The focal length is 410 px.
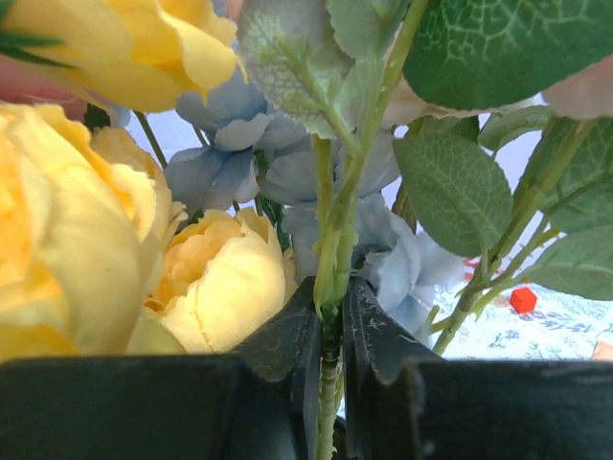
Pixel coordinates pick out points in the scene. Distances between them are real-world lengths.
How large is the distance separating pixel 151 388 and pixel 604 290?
0.387 ft

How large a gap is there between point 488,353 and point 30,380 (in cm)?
55.9

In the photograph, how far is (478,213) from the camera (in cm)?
10.6

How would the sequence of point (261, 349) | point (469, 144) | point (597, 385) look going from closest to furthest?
point (597, 385), point (261, 349), point (469, 144)

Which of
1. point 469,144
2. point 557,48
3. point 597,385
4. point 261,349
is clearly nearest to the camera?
point 597,385

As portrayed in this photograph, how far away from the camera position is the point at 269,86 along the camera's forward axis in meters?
0.08

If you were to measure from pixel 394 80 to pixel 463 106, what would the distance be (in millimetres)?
17

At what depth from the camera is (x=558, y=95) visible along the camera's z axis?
0.08 m

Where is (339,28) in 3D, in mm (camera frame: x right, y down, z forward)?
(6, -37, 76)

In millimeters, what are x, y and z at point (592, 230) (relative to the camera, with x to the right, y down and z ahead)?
(73, 0, 99)

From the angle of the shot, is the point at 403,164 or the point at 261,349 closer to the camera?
the point at 261,349

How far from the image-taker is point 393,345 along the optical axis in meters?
0.08

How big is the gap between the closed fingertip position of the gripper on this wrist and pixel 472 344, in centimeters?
44.8

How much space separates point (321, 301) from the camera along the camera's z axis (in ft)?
0.36

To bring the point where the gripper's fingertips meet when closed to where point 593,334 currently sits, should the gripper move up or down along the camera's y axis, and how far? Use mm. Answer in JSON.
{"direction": "down", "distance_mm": 121}

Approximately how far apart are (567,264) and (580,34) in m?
0.07

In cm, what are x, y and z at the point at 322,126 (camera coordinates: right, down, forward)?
(0.3, -2.1, 8.4)

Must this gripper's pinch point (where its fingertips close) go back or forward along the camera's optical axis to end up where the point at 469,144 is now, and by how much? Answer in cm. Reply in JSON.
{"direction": "back", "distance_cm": 4.7}

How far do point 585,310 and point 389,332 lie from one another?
60.9cm

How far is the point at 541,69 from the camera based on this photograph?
2.47 inches

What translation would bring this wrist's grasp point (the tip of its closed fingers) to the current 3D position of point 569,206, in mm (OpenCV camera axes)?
(55, -26, -50)

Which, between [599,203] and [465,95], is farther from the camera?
[599,203]

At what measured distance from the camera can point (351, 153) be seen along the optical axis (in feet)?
0.30

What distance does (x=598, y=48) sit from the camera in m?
0.06

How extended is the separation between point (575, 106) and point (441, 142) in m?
0.03

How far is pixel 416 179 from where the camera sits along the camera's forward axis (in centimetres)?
11.1
